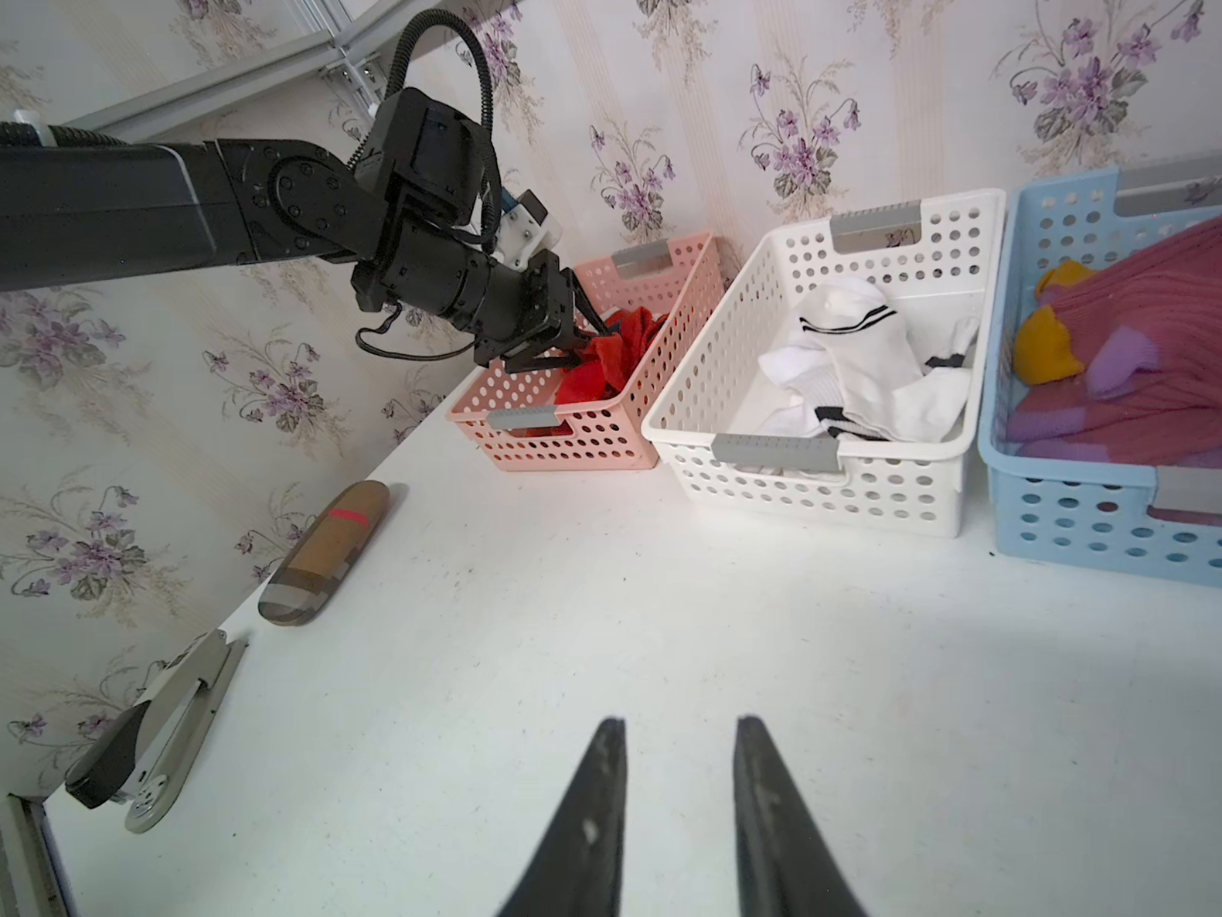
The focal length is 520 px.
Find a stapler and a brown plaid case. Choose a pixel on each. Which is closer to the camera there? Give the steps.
Stapler: pixel (158, 729), depth ≈ 41.5 cm
Brown plaid case: pixel (324, 551), depth ≈ 51.7 cm
Compare the depths: 41.5 < 51.7
Answer: stapler
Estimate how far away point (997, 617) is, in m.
0.28
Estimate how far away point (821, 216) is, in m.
0.56
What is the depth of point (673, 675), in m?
0.32
